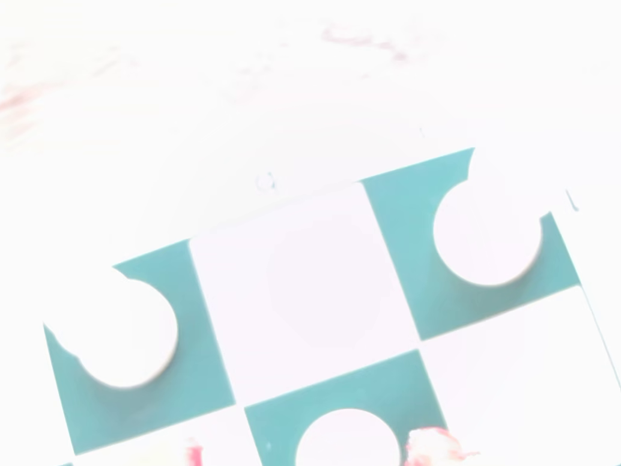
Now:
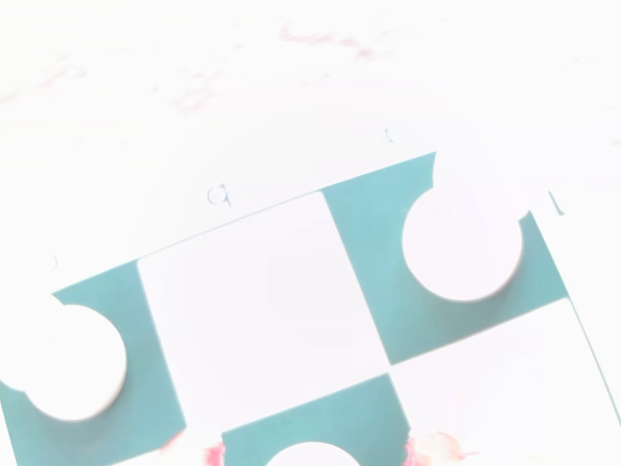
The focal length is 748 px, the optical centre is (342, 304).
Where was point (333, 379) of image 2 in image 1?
[368, 352]
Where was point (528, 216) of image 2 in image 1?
[548, 215]
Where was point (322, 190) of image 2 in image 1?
[362, 181]
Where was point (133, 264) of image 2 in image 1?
[185, 243]
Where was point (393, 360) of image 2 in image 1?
[422, 336]
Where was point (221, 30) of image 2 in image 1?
[266, 29]
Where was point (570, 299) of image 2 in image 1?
[582, 287]
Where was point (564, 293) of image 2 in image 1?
[576, 281]
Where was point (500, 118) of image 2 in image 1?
[523, 121]
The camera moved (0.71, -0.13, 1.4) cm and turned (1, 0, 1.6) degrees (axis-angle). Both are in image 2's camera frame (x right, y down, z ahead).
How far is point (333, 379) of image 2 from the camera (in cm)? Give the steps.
Match in image 1: (368, 352)
Lens distortion: small
With the camera's turn undone = (368, 352) rotated by (-1, 0, -1.6) degrees = (370, 364)
Parallax in x = 370 − 333 = 37 px
Pixels from centre = 370 − 342 = 28 px
Depth = (focal length × move right − pixels from centre × move ahead) / parallax = (748 × 0.71 − 28 × 1.4) / 37 = (531.08 − 39.2) / 37 = 491.88 / 37 = 13.3 cm
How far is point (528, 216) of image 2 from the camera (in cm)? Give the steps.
Match in image 1: (548, 215)
Lens distortion: too large to triangulate
Depth ≈ 14.0 cm
